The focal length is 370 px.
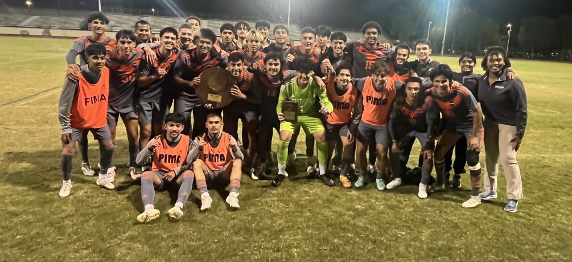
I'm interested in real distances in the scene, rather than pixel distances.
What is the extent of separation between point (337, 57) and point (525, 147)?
438 cm

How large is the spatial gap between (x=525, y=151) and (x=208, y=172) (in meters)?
5.93

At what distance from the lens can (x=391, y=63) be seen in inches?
208

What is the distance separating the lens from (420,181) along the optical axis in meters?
4.81

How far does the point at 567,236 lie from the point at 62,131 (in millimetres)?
5689

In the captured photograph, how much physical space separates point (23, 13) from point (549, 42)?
256 ft

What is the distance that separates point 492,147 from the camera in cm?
459

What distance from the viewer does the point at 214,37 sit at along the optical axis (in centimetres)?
510

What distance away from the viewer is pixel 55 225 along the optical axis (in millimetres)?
3736

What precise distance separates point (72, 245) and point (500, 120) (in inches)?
188

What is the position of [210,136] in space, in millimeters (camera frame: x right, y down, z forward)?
(-957, 76, 4617)

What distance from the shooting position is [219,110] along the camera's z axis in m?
5.05

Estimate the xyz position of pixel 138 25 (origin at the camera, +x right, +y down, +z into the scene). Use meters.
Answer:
(-2.29, -1.64, 5.67)

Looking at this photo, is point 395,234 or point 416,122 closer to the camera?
point 395,234

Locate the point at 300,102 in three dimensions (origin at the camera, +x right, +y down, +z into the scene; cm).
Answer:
(20, -39, 502)

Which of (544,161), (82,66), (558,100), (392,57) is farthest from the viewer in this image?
(558,100)

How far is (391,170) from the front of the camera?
5.23 metres

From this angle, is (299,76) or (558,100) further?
(558,100)

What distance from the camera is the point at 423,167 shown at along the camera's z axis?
4.76 m

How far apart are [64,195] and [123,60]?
72.6 inches

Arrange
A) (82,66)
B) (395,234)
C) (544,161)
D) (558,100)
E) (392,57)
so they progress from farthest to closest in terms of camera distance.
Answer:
(558,100)
(544,161)
(392,57)
(82,66)
(395,234)

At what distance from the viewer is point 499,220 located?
4133mm

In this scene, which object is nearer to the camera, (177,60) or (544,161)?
(177,60)
